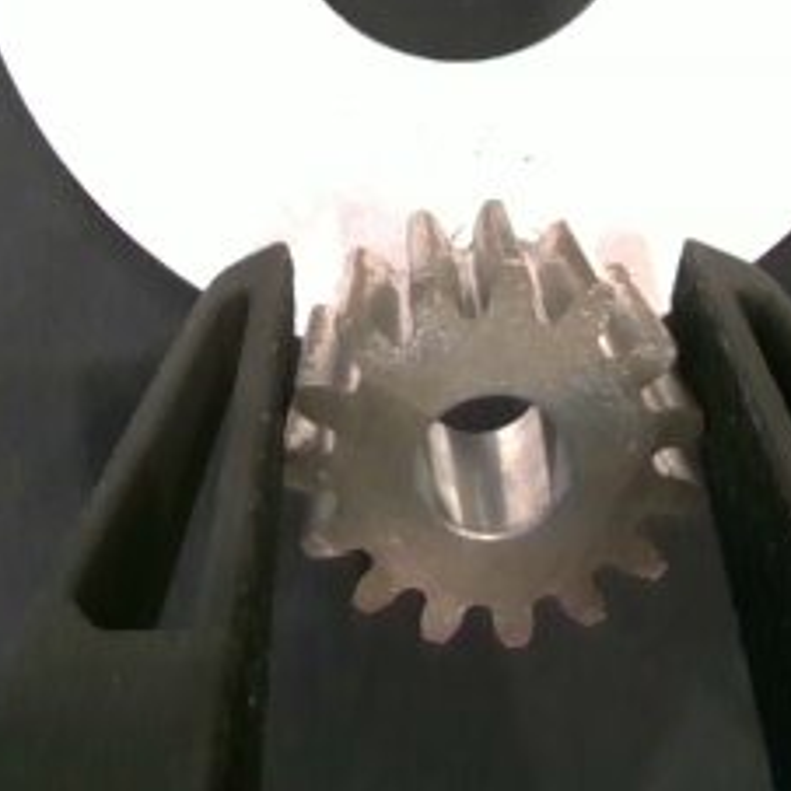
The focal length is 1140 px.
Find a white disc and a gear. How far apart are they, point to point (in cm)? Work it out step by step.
White disc: pixel (246, 127), depth ≈ 16.1 cm
Gear: pixel (537, 505), depth ≈ 11.1 cm
Difference in the image plane ≈ 5.7 cm
Depth difference = 16.1 - 11.1 = 5.0 cm
Distance = √(difference in the image plane² + depth difference²) = √(5.7² + 5.0²) = 7.6 cm
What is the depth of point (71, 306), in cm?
17.7
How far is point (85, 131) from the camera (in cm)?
16.2
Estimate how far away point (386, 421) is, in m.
0.11
